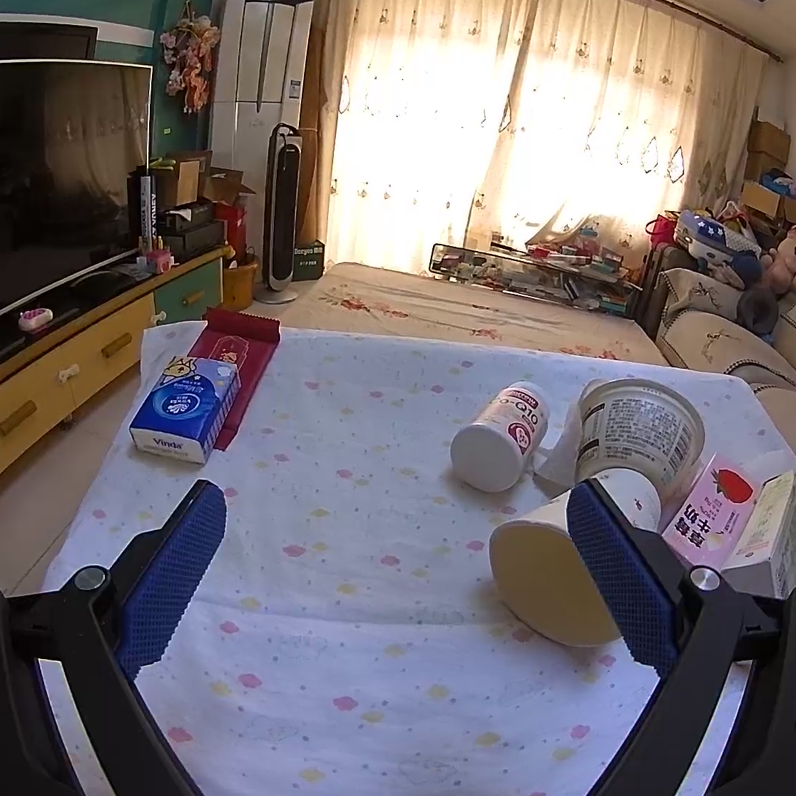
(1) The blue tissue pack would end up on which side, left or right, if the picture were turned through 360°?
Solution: left
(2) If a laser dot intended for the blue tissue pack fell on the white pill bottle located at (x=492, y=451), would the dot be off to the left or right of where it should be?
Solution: right
